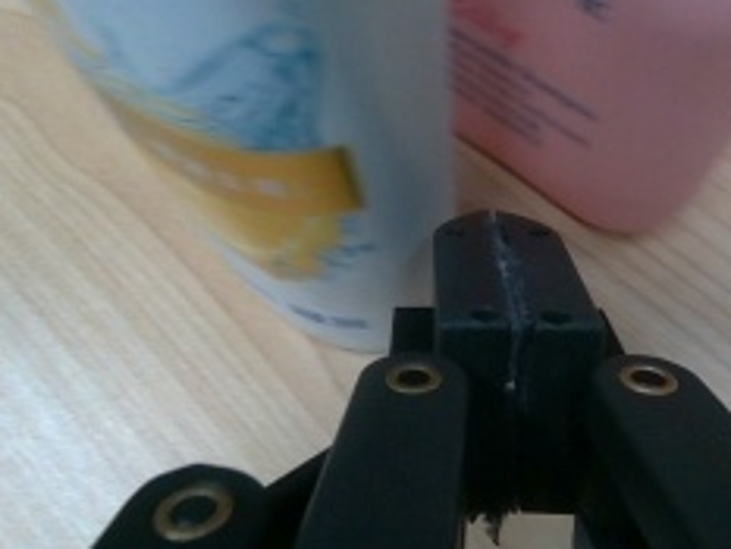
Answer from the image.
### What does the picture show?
A closed black gripper is in front of a white container with a yellow and blue label and a pink container, both on a light wooden surface.

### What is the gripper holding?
Nothing; its jaws are closed.

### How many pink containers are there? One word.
One

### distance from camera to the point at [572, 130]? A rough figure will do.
0.11m, roughly.

